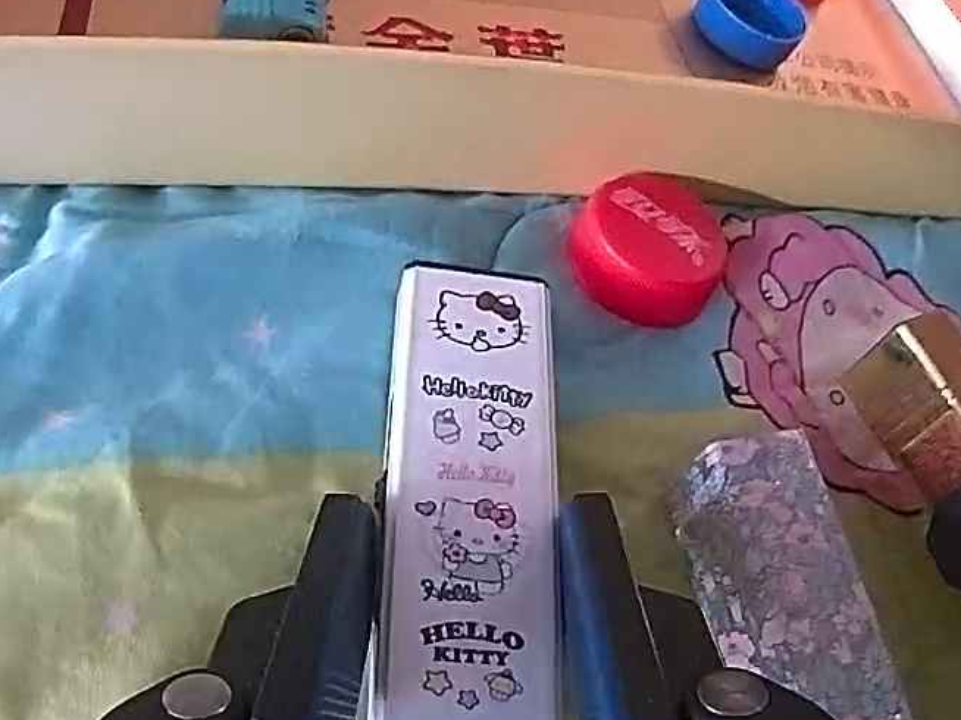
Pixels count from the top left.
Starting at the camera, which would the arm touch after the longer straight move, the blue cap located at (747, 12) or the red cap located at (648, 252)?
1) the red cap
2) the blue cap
2) the blue cap
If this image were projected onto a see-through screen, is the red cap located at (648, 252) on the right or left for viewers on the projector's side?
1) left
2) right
2) right
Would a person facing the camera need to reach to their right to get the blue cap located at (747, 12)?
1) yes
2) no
2) no
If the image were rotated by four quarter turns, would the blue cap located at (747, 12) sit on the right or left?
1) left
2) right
2) right
